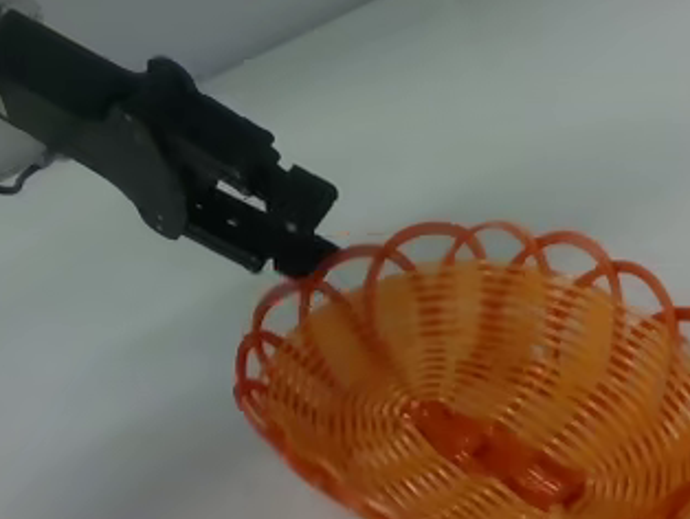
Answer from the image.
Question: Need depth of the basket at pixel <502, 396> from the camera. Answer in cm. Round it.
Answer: It's roughly 47 centimetres from the lens.

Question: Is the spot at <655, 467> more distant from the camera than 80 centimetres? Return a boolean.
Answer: false

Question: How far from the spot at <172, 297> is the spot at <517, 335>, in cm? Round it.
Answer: Roughly 22 centimetres in a straight line.

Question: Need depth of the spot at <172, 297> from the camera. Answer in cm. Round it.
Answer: Maybe 65 centimetres.

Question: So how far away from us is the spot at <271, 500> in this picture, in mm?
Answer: It's 472 millimetres away.

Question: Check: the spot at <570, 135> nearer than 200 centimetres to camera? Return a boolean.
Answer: true

